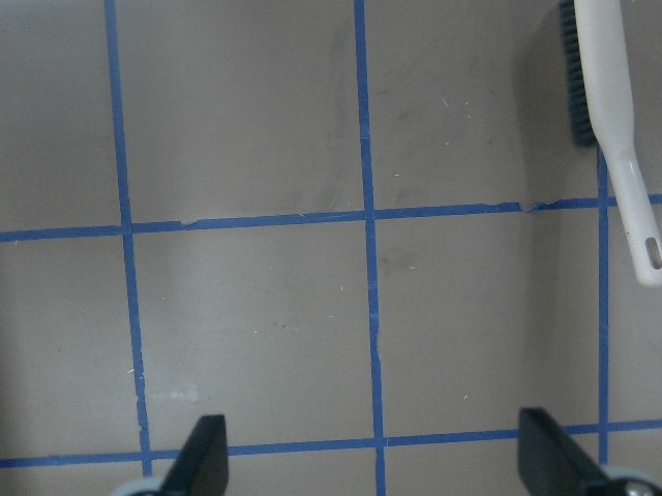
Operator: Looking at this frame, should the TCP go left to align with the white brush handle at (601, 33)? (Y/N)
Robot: N
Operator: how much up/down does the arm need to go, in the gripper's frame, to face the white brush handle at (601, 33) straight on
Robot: 219mm up
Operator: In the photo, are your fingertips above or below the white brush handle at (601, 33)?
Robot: below
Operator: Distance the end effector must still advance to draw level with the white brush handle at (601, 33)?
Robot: 284mm
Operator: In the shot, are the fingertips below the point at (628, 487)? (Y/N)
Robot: N
